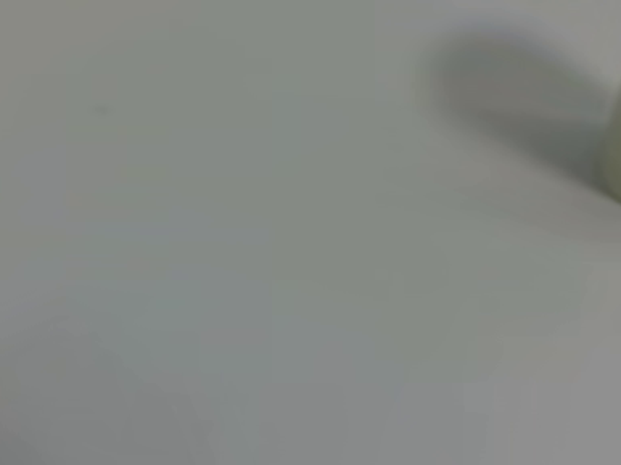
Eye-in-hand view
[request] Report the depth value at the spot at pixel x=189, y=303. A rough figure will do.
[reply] 414 mm.
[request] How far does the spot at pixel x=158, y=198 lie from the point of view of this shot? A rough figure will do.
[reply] 452 mm.
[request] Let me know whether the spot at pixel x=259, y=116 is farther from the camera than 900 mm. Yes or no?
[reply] No.
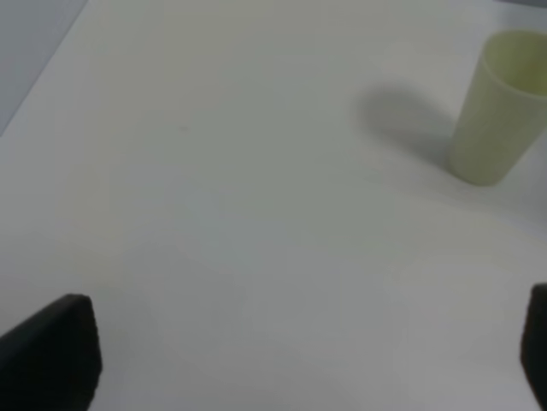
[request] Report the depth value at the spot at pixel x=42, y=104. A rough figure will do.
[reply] 507 mm.
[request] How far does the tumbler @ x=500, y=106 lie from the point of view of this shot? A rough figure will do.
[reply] 376 mm.
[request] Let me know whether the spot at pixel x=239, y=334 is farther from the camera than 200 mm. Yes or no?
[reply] Yes.
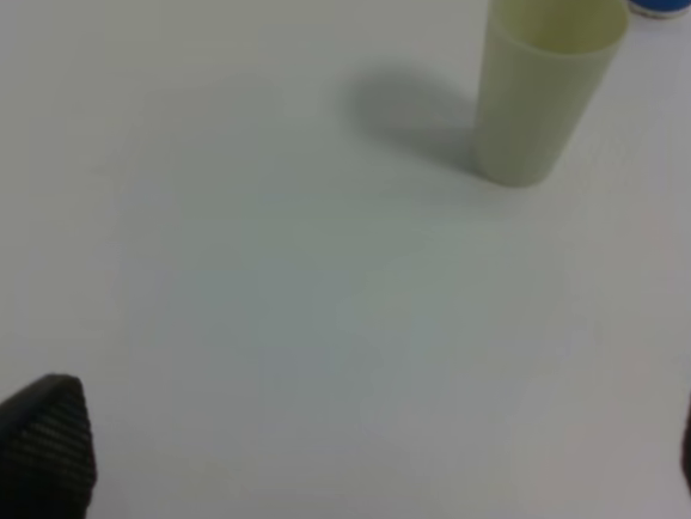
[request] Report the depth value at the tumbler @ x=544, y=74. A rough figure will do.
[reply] 375 mm.
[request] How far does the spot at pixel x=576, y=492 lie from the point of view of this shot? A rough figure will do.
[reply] 342 mm.
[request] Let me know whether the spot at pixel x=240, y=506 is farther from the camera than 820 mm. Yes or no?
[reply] No.
